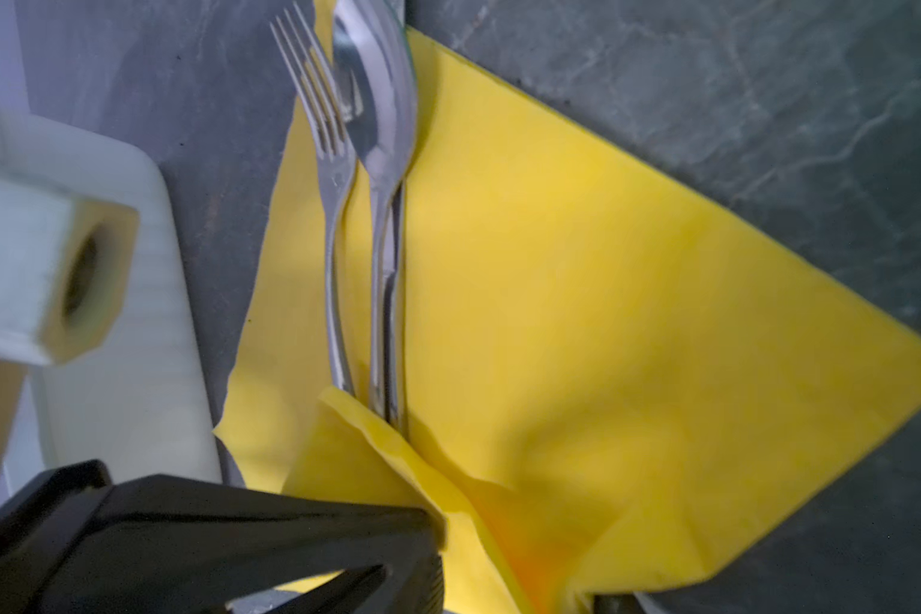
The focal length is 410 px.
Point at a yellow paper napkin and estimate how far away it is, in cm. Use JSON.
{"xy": [654, 379], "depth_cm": 8.9}
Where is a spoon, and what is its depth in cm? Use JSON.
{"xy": [370, 43], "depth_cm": 10.9}
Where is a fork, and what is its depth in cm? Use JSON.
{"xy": [310, 73], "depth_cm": 15.1}
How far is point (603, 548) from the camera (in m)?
0.10
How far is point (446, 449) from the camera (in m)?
0.12
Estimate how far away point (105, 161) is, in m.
0.21
